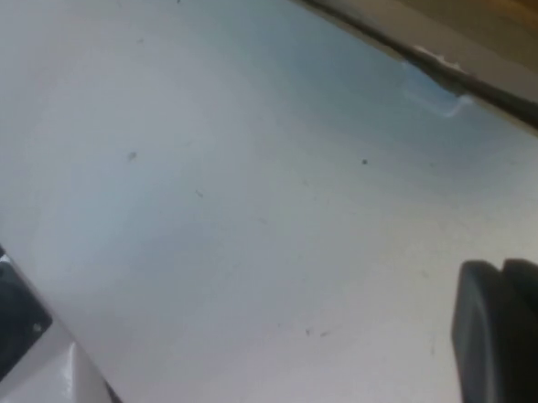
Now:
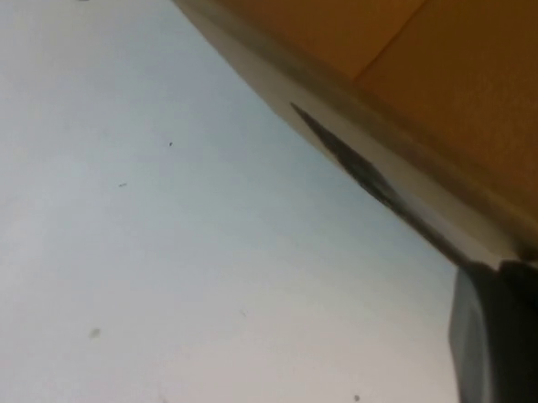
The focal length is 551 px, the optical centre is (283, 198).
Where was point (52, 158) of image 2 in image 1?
[79, 26]
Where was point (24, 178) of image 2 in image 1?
[55, 46]
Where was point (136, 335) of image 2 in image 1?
[174, 154]
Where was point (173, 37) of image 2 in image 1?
out of view
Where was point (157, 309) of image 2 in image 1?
[190, 131]
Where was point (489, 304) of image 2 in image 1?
on the gripper
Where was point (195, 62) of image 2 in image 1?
out of view
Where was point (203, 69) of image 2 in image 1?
out of view
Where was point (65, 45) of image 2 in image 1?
out of view
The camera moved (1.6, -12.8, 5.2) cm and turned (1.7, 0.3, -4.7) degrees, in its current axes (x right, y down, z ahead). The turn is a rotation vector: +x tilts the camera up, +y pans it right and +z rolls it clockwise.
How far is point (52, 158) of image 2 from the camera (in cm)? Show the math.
Match in image 1: (79, 26)
Lens distortion: small
With the camera's turn undone = (79, 26) rotated by (-1.7, -0.3, 4.7) degrees = (92, 27)
Parallax in y = 27 - 158 = -131 px
Pixels from centre = 27 - 198 = -171 px
Depth = (focal length * move down - pixels from centre * move ahead) / parallax = (551 * (-12.8) - (-171) * 5.2) / (-131) = (-7052.8 - (-889.2)) / (-131) = -6163.6 / (-131) = 47.1 cm
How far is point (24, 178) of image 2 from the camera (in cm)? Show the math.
Match in image 1: (55, 46)
Lens distortion: small
With the camera's turn undone = (55, 46) rotated by (-1.7, -0.3, 4.7) degrees = (66, 45)
Parallax in y = 45 - 178 = -133 px
Pixels from centre = 45 - 198 = -153 px
Depth = (focal length * move down - pixels from centre * move ahead) / parallax = (551 * (-12.8) - (-153) * 5.2) / (-133) = (-7052.8 - (-795.6)) / (-133) = -6257.2 / (-133) = 47.0 cm
